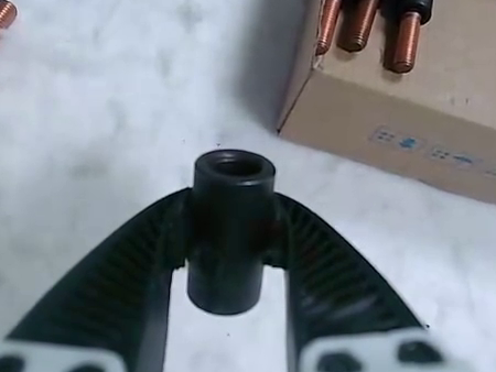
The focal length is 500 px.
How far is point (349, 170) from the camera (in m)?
0.21
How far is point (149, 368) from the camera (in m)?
0.08
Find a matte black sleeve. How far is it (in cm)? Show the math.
Position in the image: (230, 254)
Edge pixels: (232, 315), (239, 149)
Apparent size = sqrt((239 - 232)^2 + (315 - 149)^2) = 166 px
Real size ≈ 4.3 cm
Depth = focal length * real size / apparent size = 500 * 4.3 / 166 = 13.0 cm
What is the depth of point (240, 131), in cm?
20.9
